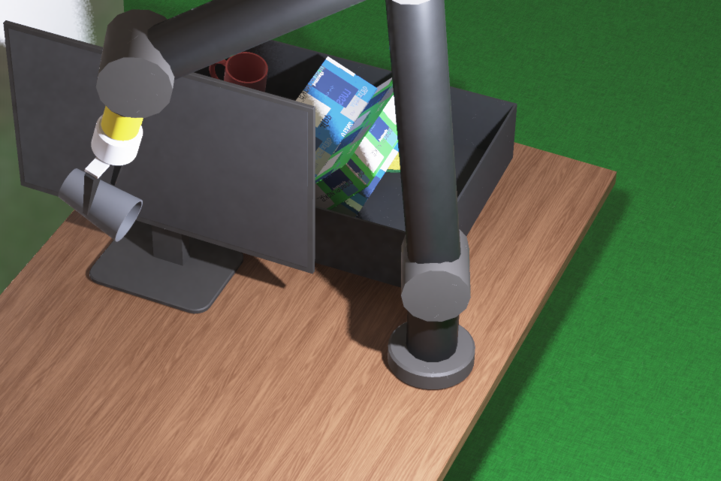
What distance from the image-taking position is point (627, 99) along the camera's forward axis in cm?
523.0

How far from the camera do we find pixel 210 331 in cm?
352.0

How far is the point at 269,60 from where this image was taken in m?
3.96

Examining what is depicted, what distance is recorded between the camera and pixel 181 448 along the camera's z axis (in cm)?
332.3

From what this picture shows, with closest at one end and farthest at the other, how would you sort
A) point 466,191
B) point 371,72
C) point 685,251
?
point 466,191 < point 371,72 < point 685,251

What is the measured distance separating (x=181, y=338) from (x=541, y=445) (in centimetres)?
109.9

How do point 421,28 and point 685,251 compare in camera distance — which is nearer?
point 421,28

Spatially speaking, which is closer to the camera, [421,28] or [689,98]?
[421,28]

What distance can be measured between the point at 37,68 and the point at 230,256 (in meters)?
0.46

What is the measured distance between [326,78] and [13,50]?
59.7cm

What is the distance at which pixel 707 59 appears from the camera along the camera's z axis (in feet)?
17.58

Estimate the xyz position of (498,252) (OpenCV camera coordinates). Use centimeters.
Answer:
(23.2, 2.0, 368.0)

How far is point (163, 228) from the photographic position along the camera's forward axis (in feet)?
11.78

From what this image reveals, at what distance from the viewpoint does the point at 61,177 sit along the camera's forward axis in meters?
3.60

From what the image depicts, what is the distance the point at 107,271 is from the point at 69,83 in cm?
33.9

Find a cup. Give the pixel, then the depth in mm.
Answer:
[104,206], 3241 mm

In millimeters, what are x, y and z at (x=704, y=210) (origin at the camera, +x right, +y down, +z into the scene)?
(775, -69, 4921)

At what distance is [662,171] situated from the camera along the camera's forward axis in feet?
16.48
